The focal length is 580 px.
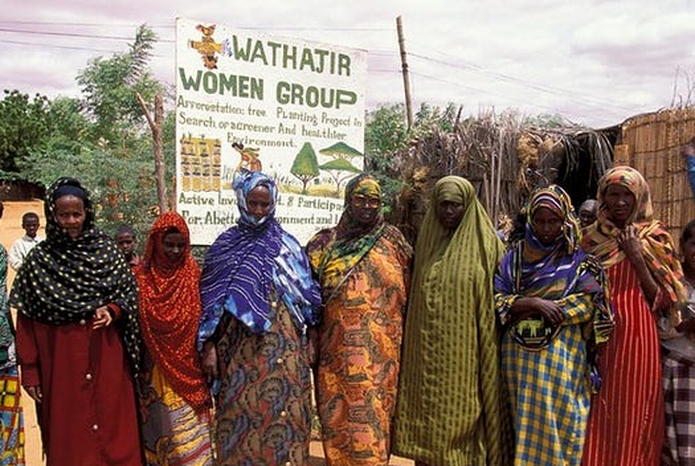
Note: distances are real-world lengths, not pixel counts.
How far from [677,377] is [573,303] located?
0.71 m

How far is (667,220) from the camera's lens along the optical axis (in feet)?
13.9

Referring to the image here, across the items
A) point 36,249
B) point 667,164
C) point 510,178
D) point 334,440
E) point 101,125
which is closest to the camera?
point 36,249

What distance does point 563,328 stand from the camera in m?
2.93

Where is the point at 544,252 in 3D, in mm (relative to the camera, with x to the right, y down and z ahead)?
(963, 96, 2943)

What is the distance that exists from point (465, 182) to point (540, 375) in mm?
1036

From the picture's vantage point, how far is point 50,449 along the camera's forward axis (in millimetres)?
2739

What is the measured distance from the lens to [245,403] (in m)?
3.00

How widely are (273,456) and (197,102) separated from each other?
256 cm

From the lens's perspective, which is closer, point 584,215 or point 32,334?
point 32,334

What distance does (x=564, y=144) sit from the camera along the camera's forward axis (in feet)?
20.1

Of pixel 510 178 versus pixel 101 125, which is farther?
pixel 101 125

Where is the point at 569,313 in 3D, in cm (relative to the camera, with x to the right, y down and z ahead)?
(106, 38, 286)

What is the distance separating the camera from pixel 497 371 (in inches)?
121

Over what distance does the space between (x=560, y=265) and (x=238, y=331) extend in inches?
64.8

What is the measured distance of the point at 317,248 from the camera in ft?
10.9

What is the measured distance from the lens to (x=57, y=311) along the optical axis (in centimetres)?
263

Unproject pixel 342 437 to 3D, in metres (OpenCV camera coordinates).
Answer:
(-0.03, 1.11, 3.14)

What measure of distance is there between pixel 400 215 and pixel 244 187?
4645 mm

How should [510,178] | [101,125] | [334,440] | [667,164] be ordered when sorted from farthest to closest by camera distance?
[101,125] > [510,178] > [667,164] > [334,440]

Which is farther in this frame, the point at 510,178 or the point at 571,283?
the point at 510,178

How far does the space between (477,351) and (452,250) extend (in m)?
0.53

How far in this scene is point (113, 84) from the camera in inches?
329
